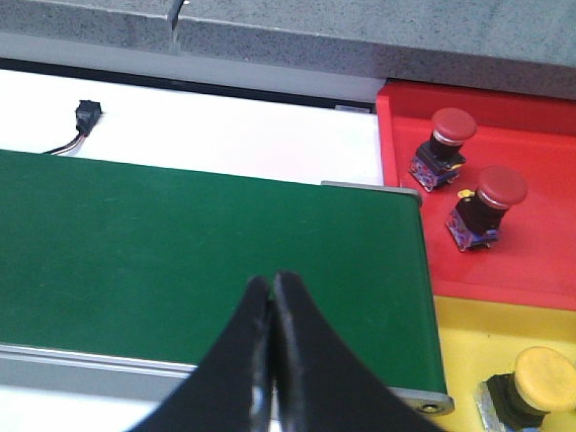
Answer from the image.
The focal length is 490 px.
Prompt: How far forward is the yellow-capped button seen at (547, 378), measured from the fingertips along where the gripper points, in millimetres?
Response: 129

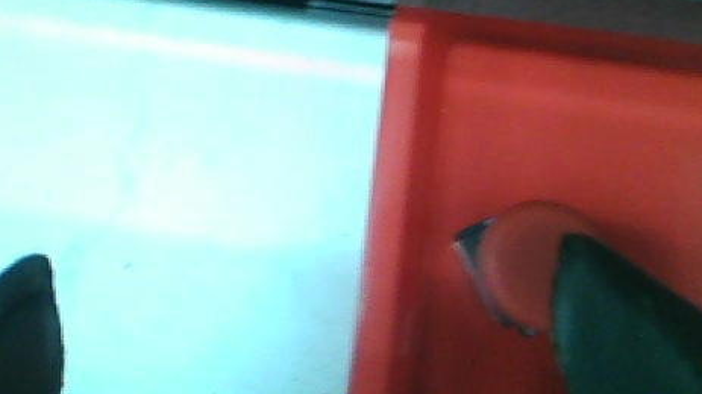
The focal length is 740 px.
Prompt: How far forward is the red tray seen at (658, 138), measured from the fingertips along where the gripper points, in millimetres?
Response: 166

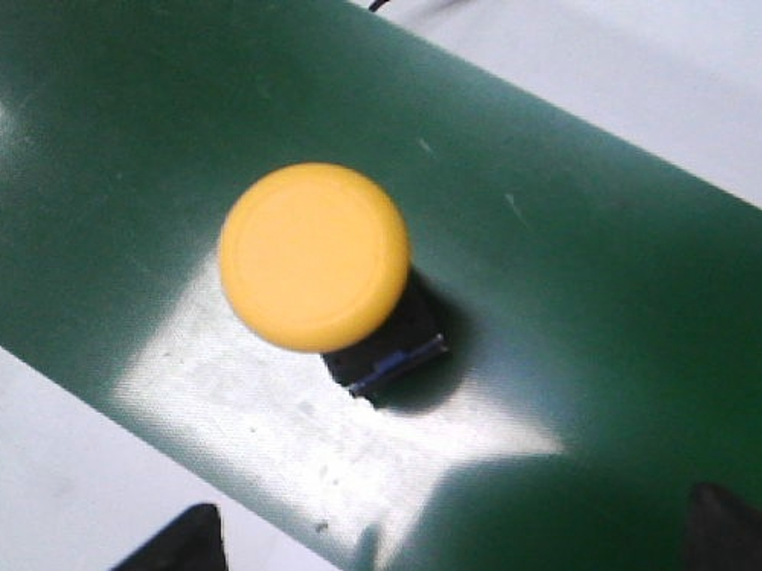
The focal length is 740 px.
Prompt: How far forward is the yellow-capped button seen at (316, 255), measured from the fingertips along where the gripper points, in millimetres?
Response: 49

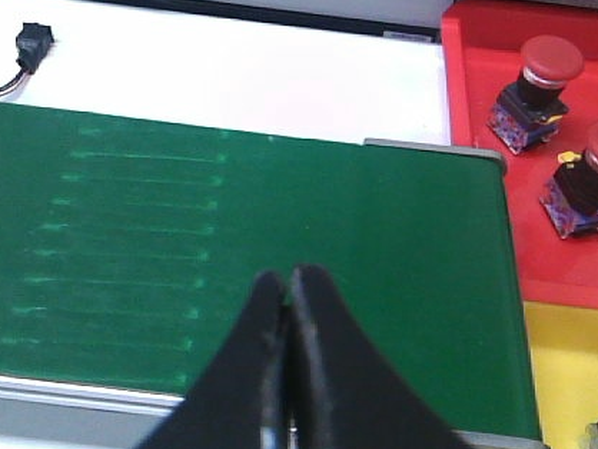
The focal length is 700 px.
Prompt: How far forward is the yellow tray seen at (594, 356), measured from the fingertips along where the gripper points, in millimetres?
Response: 216

